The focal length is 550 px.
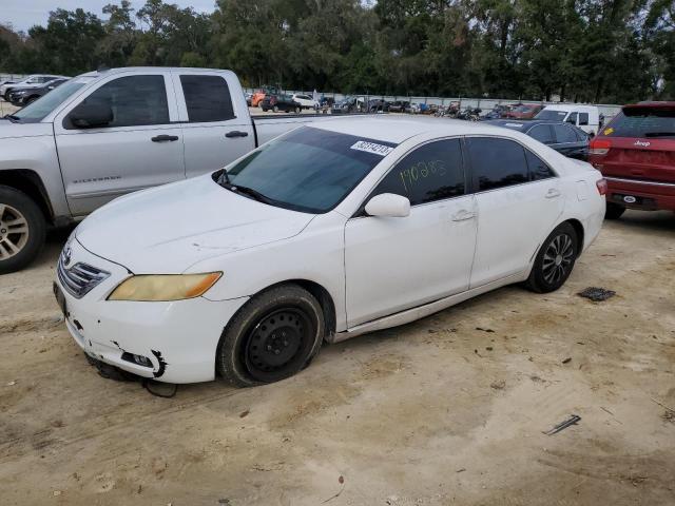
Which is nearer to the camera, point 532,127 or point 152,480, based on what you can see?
point 152,480

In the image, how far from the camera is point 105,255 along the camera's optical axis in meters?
3.13

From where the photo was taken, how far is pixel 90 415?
3082mm

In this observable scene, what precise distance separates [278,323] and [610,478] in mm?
1940

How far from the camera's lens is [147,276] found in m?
2.94

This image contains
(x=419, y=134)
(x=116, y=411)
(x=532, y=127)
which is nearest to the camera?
(x=116, y=411)

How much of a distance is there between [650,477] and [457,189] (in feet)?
7.14

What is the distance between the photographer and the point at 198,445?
9.47ft

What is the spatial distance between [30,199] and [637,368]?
5299 millimetres

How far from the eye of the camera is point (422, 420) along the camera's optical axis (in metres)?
3.18

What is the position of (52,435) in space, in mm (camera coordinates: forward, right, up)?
(2910, -1506, -966)

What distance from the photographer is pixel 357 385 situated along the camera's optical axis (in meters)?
3.50

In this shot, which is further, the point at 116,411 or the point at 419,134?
the point at 419,134

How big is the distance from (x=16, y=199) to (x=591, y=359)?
504 centimetres

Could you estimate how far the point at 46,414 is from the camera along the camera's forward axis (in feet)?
10.1

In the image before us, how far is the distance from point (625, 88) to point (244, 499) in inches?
2255

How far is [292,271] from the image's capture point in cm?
321

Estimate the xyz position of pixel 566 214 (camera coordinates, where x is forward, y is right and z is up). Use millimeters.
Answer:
(4945, 2058, 345)

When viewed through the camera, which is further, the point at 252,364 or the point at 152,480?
the point at 252,364

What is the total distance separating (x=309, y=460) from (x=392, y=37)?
226 feet

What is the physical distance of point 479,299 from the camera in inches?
198

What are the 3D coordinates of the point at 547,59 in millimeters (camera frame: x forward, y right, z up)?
(51250, 19558, 17990)

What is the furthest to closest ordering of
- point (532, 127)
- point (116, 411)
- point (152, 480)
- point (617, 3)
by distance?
point (617, 3)
point (532, 127)
point (116, 411)
point (152, 480)
